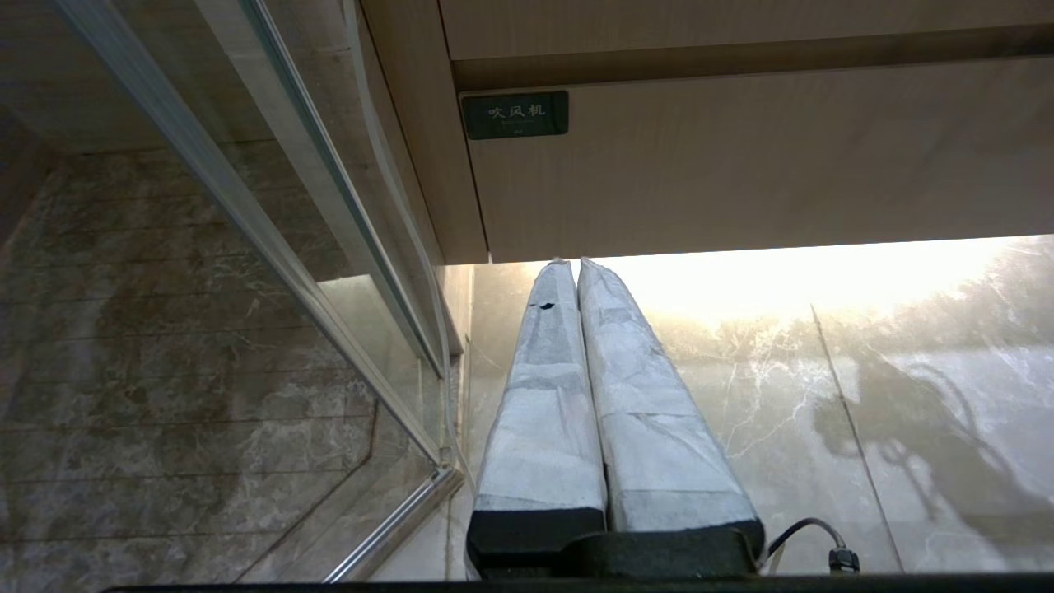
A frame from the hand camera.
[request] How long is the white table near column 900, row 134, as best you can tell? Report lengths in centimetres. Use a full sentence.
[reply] I don't see a white table.
